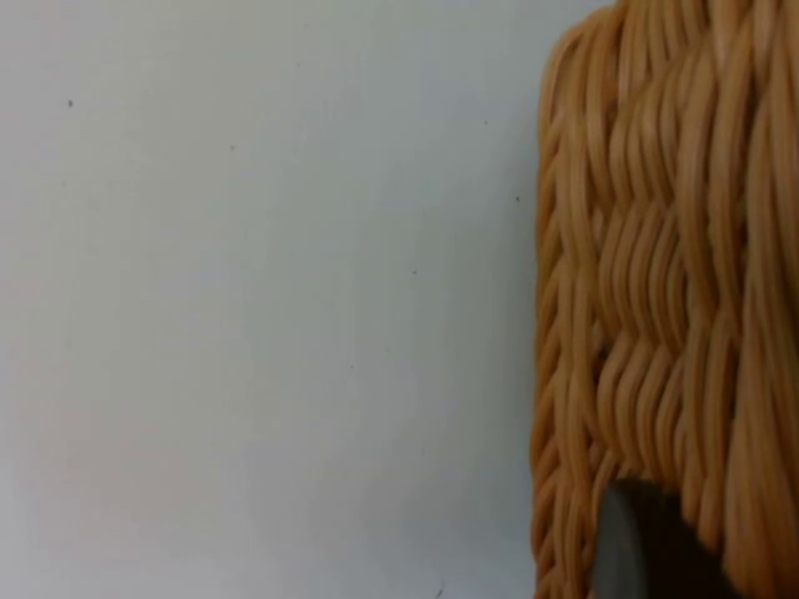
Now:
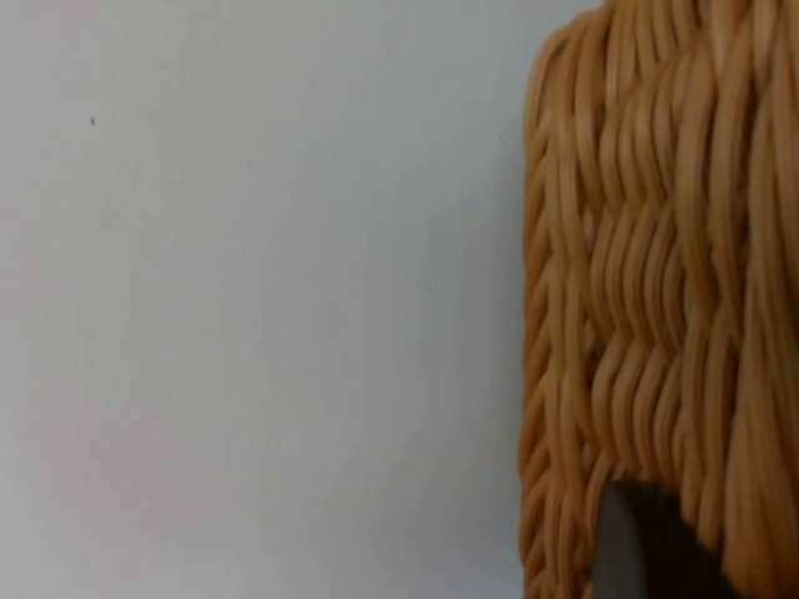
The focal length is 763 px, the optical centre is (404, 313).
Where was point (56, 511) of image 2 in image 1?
[49, 508]
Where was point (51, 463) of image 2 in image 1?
[44, 460]
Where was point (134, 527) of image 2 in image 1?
[127, 524]
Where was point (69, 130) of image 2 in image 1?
[60, 124]
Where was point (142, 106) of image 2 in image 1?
[135, 100]
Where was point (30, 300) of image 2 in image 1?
[22, 295]
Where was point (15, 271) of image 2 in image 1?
[6, 266]
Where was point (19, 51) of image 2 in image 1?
[9, 44]
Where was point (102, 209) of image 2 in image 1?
[95, 203]
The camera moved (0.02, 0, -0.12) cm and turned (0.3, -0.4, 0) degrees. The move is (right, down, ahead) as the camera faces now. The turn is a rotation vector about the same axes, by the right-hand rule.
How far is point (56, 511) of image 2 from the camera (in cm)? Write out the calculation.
Same point in image 1: (49, 508)
Lens distortion: small
Corrected for the turn = (49, 508) rotated by (-0.3, 0.4, 0) degrees = (55, 512)
Parallax in x = 55 - 56 = -1 px, too small to triangulate
Depth by eye ≈ 18.0 cm
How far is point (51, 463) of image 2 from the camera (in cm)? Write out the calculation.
Same point in image 1: (44, 460)
Lens distortion: small
Corrected for the turn = (44, 460) rotated by (-0.3, 0.4, 0) degrees = (50, 464)
Parallax in x = 50 - 51 = -1 px, too small to triangulate
Depth by eye ≈ 17.8 cm
